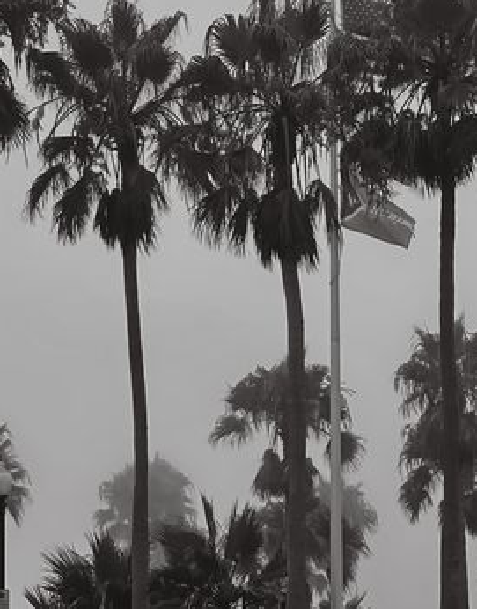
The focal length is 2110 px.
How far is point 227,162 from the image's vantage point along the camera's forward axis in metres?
34.6

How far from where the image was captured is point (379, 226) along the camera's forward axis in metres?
37.8

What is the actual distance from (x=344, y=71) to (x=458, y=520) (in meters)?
7.30

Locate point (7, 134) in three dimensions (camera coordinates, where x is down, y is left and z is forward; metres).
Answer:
(-2.58, 3.50, 32.01)

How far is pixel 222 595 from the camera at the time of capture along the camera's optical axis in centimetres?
3615

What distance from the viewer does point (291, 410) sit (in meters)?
35.1

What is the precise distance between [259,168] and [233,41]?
84.1 inches

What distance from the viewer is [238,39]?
3447cm

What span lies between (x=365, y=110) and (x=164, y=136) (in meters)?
3.33

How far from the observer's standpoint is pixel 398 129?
107 ft

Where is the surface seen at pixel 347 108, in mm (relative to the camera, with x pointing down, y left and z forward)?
(-3120, -1735, 33431)

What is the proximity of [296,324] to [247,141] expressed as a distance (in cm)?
319

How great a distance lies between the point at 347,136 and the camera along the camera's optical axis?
34.1m

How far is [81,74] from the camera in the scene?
1334 inches

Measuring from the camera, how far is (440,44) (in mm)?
32522

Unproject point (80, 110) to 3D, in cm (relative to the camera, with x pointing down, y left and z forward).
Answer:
(-312, 254, 3387)

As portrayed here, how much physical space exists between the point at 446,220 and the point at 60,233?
6345 millimetres

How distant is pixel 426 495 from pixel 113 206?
32.5 metres
